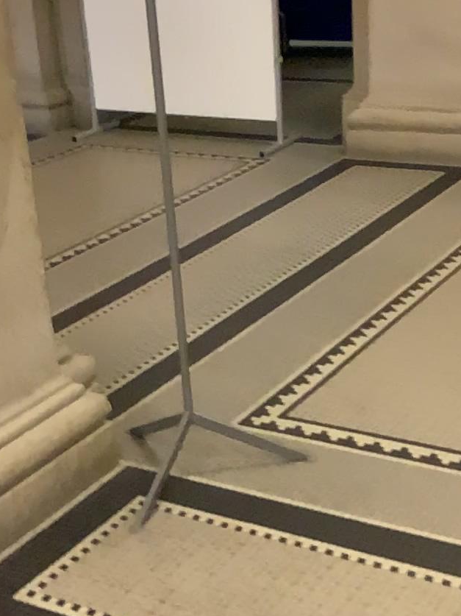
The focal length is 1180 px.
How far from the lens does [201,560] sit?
2.65 meters

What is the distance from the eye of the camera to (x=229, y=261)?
14.8ft

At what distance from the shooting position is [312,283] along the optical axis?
4.26 metres

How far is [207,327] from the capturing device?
12.9 feet

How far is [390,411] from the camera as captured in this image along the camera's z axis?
3267 mm

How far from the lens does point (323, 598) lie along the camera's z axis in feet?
8.11

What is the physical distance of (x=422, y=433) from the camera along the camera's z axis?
3.13 m
